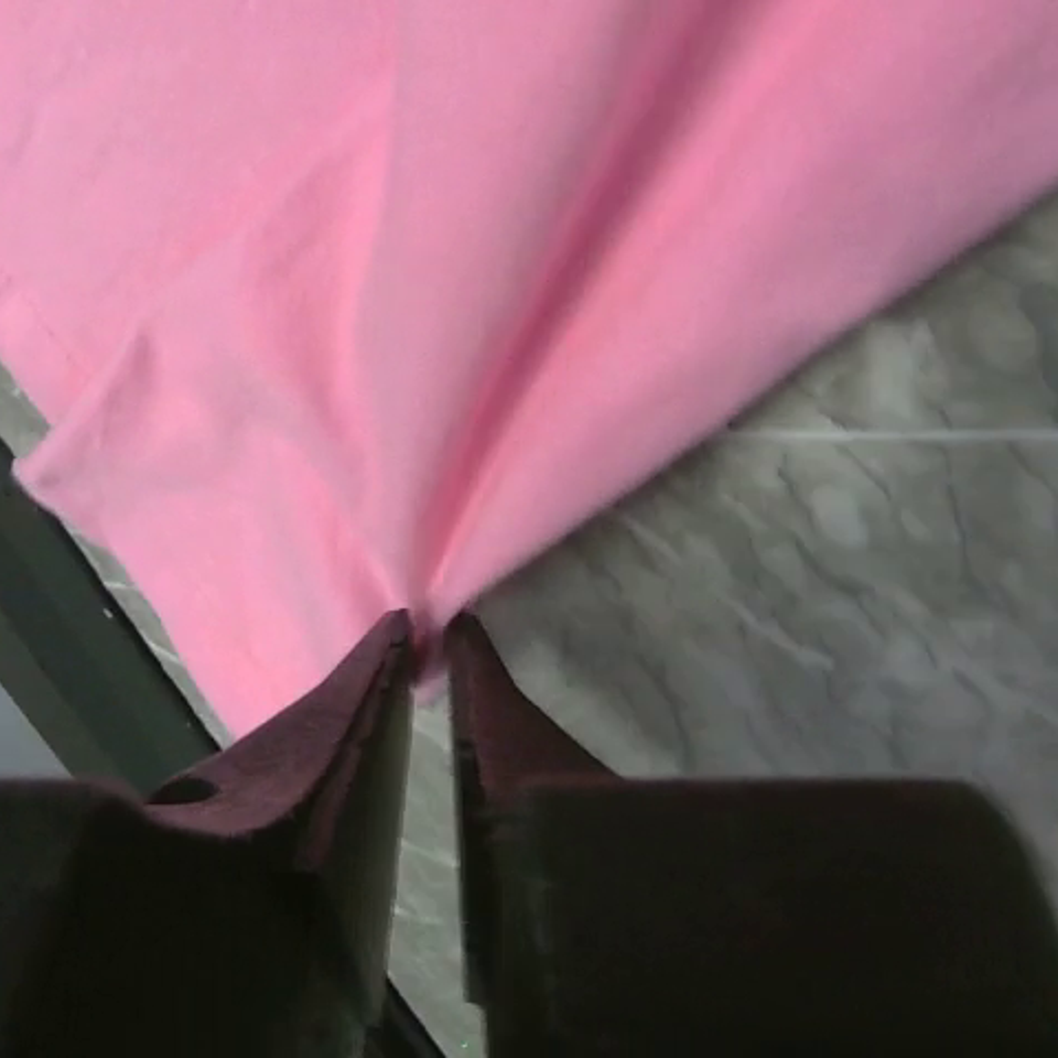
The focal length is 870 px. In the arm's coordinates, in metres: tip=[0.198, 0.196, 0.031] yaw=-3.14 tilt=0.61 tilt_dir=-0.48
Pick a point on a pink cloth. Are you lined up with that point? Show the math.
Pink cloth: at (358, 287)
Where the gripper would land if lowered straight down: (429, 631)
Offset right in the picture ≈ -0.018 m
Offset up in the picture ≈ 0.054 m
Picture right, in the arm's axes = (cos(yaw), sin(yaw)) = (cos(-3.14), sin(-3.14)) = (-1.000, -0.002)
Picture up, in the arm's axes = (-sin(yaw), cos(yaw)) = (0.002, -1.000)
Move = offset right * picture right + offset up * picture up = -0.018 * (-1.000, -0.002) + 0.054 * (0.002, -1.000) = (0.018, -0.054) m
New position = tip + move = (0.198, 0.196) + (0.018, -0.054) = (0.216, 0.142) m
Length of the move = sqrt(0.018^2 + (-0.054)^2) = 0.057 m
Lined up (within 0.02 m)? 0.057 >= 0.02, so no
